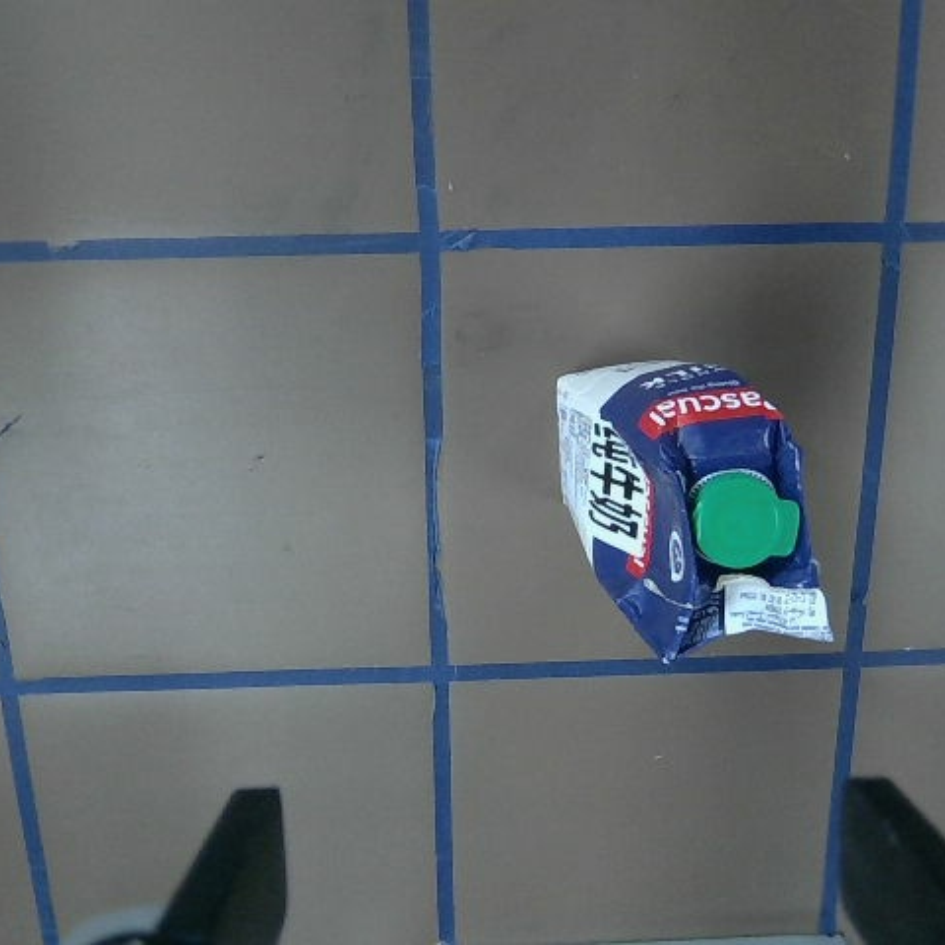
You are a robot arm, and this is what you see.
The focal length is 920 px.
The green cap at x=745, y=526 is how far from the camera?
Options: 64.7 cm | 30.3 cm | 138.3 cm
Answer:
30.3 cm
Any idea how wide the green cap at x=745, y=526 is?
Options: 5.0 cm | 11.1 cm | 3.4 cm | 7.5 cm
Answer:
3.4 cm
